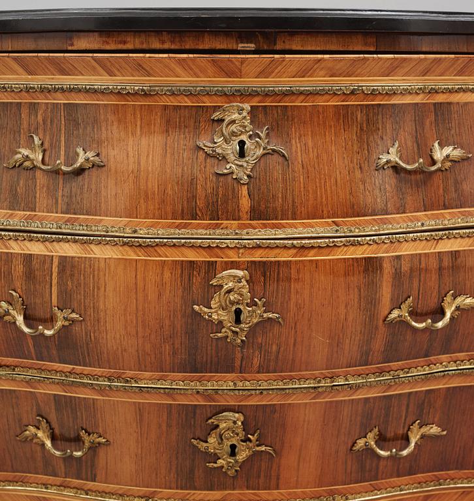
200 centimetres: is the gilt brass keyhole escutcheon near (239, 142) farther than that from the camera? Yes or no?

No.

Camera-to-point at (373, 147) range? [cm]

123

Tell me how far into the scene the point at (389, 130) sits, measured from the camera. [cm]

123

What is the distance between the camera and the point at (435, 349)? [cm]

132

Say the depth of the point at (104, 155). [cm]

122

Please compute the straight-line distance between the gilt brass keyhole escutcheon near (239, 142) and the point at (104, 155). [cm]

19

